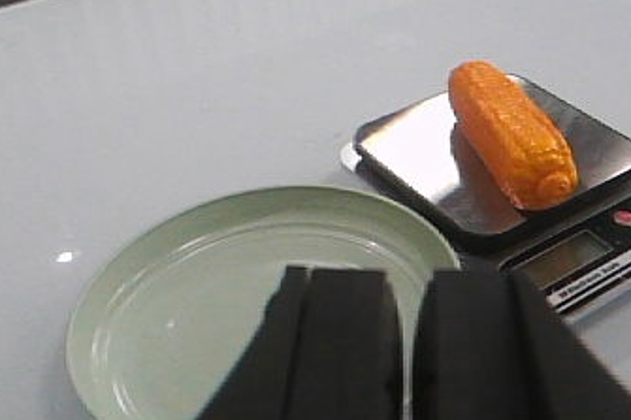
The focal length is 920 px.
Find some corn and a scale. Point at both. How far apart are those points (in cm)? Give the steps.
Corn: at (518, 144), depth ≈ 49.4 cm
Scale: at (624, 225), depth ≈ 51.4 cm
Difference in the image plane ≈ 7.6 cm
Depth difference = 51.4 - 49.4 = 2.0 cm
Straight-line distance = √(difference in the image plane² + depth difference²) = √(7.6² + 2.0²) = 7.9 cm
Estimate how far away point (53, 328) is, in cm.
49.6
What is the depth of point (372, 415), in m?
0.084
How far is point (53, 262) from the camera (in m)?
0.543
